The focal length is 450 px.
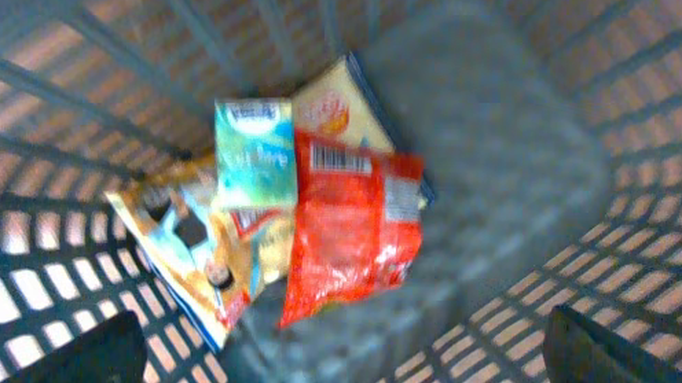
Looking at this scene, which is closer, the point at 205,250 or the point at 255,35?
the point at 255,35

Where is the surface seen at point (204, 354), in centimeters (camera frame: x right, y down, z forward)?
(-10.4, 12.5, 34.6)

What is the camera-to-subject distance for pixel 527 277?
1.165ft

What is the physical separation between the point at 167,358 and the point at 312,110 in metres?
0.204

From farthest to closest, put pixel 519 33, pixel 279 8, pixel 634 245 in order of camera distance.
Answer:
pixel 519 33
pixel 634 245
pixel 279 8

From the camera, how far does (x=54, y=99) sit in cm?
20.6

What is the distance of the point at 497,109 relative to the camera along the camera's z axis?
377 millimetres

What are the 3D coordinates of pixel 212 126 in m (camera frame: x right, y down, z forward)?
(-0.097, -0.049, 0.336)

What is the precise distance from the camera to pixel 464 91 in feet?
1.243

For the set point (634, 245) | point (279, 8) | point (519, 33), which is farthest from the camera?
point (519, 33)

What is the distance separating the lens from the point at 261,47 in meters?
0.277

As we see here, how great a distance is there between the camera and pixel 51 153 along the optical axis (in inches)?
9.41

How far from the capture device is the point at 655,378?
6.5cm

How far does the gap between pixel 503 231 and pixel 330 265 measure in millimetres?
157

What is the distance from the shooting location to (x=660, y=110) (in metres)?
0.292

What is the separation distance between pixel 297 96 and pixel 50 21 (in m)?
0.201

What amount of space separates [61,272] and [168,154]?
0.106 meters

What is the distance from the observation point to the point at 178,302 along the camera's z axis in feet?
1.140

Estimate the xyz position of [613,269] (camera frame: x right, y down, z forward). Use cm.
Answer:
(18.0, 5.2, 29.1)

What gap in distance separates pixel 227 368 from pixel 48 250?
0.545ft

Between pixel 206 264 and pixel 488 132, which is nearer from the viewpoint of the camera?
pixel 206 264

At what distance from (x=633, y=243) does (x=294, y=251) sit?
234mm
